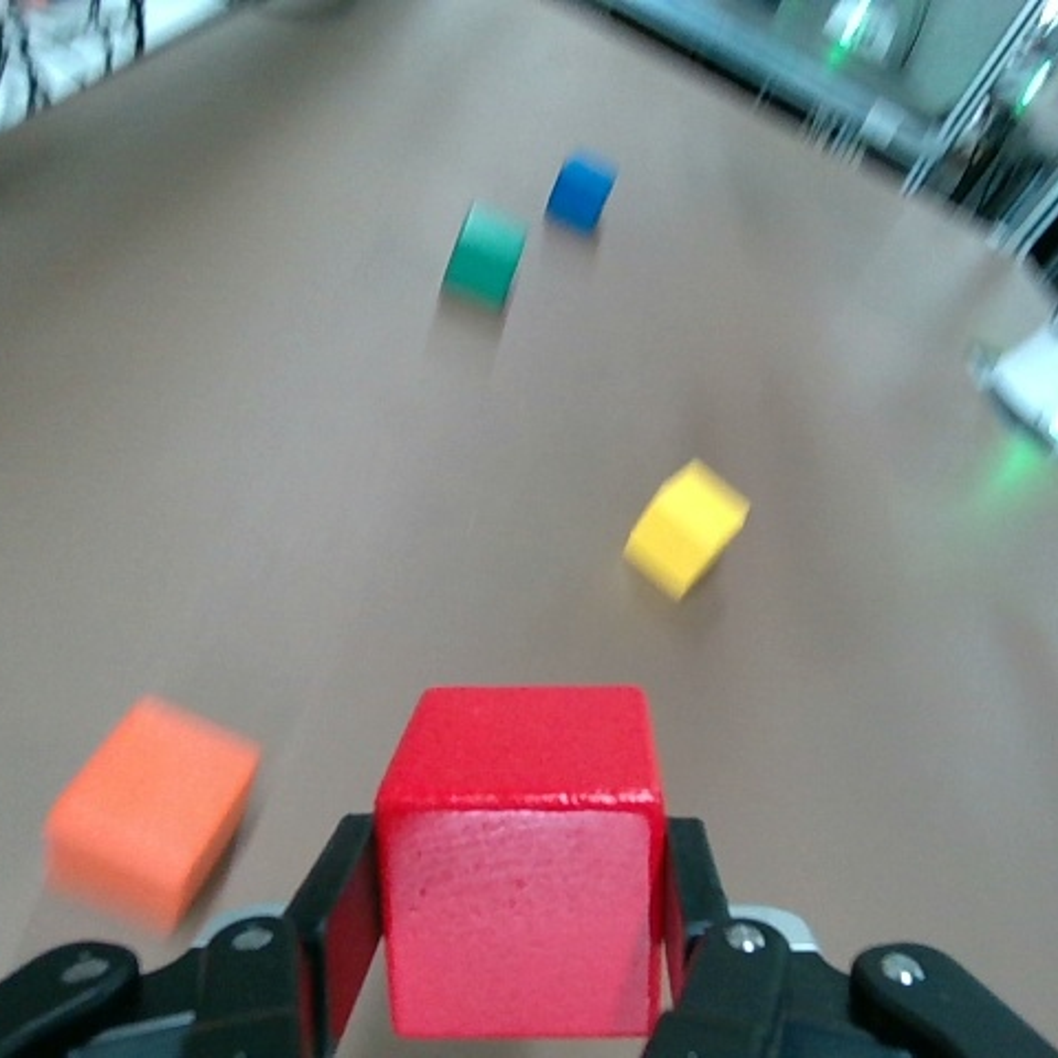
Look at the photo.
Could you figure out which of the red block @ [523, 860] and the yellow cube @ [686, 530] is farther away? yellow cube
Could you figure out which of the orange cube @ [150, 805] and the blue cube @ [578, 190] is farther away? blue cube
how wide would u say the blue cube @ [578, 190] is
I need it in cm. 5.4
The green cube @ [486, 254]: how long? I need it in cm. 7.3
